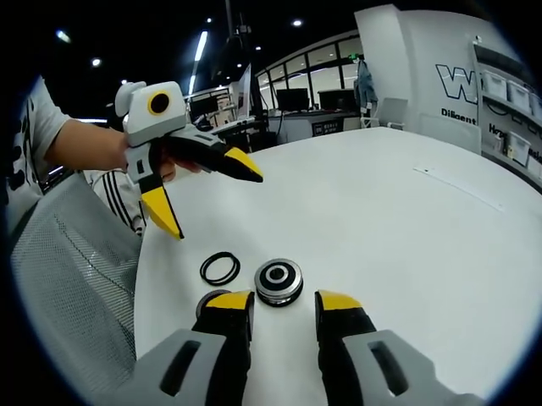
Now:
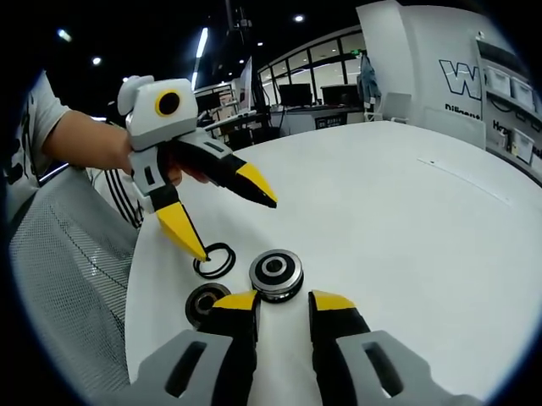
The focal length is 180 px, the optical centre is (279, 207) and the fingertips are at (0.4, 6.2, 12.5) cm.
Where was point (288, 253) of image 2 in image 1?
[289, 262]
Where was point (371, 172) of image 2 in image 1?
[366, 181]
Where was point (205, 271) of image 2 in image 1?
[211, 279]
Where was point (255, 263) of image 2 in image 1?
[259, 271]
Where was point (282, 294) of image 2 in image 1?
[283, 299]
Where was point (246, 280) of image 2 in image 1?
[251, 286]
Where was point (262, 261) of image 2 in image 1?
[265, 270]
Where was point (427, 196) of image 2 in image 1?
[420, 205]
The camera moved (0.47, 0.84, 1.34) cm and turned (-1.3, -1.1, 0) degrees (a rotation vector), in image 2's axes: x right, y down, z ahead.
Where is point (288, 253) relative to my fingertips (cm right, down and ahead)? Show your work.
Same point in image 1: (289, 262)
Lens distortion: small
Corrected for the turn = (289, 262) rotated by (1.3, 1.1, 0) degrees = (292, 258)
Parallax in y = 258 − 253 = 5 px, too small to triangulate
Estimated depth ≈ 14.2 cm
Right of the camera = (x − centre x) × depth ÷ focal length = (288 − 279) × 14.2 ÷ 180 = 0.7 cm
Down from the camera = (y − centre y) × depth ÷ focal length = (253 − 207) × 14.2 ÷ 180 = 3.6 cm
Offset = (right, down, depth) − fingertips = (0.7, 3.6, 14.2) − (0.4, 6.2, 12.5) = (0.3, -2.6, 1.7) cm
Between the fingers? no
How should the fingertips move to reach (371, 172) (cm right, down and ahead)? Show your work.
Same point in image 1: (366, 181)
Lens distortion: too large to triangulate
Estimated depth ≈ 28.5 cm
Right of the camera ≈ 16.4 cm
Down from the camera ≈ -6.3 cm
Offset = (right, down, depth) − fingertips = (16.4, -6.3, 28.5) − (0.4, 6.2, 12.5) = (16.0, -12.5, 16.0) cm
Between the fingers? no
